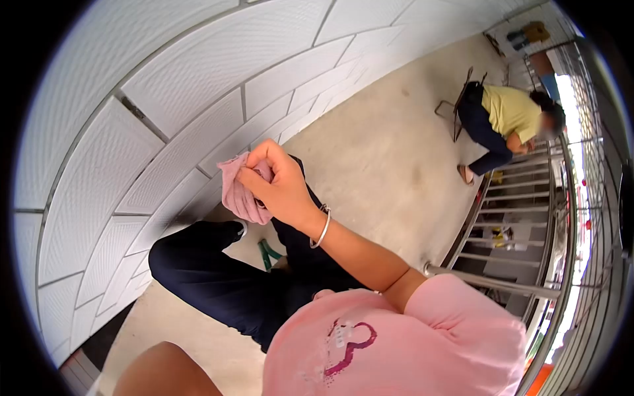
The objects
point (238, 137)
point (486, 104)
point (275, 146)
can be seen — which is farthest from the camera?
point (486, 104)

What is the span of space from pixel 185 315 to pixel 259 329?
0.547 meters

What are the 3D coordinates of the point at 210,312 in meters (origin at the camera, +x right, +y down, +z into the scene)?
(-0.270, 0.241, 0.381)

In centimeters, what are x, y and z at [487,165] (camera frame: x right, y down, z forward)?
(113.8, -31.6, 107.3)

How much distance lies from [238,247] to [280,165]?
26.68 inches

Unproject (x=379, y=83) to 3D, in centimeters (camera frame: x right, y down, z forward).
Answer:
(33.2, -78.2, 105.2)

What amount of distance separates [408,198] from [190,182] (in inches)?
41.03

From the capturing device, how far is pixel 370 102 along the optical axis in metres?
1.031

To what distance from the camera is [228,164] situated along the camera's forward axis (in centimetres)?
21.6

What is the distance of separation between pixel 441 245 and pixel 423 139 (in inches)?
28.28

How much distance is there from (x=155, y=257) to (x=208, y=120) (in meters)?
0.330

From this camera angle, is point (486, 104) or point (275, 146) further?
point (486, 104)

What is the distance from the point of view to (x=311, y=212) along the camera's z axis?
0.858 feet

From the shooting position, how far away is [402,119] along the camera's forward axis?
109.4 cm

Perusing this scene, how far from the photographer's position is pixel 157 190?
272 millimetres

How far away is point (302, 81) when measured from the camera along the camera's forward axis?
0.409m

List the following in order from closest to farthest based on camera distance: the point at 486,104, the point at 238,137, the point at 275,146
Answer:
the point at 275,146 → the point at 238,137 → the point at 486,104

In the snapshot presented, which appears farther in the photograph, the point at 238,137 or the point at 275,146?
the point at 238,137

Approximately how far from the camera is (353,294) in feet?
1.246

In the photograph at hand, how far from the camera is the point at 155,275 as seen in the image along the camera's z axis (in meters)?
0.313

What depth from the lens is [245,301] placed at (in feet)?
1.341

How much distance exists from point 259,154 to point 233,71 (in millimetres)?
124
